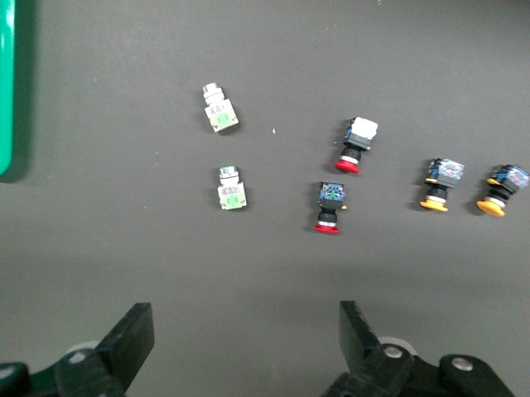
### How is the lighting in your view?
The lighting is fairly even and soft, with faint shadows beside the small objects.

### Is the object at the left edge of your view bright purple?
No, the object at the left edge is green.

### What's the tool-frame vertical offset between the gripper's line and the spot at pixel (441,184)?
That's 61 millimeters up, gripper frame.

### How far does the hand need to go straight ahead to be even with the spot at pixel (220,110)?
298 millimeters.

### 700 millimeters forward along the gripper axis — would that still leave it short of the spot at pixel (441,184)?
No.

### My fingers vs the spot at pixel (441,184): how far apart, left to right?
About 272 millimeters to the right.

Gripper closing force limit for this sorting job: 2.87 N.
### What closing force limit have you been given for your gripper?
My gripper's closing force limit is 2.87 N.

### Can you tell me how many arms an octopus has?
An octopus has eight arms.

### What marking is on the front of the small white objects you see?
A green patch

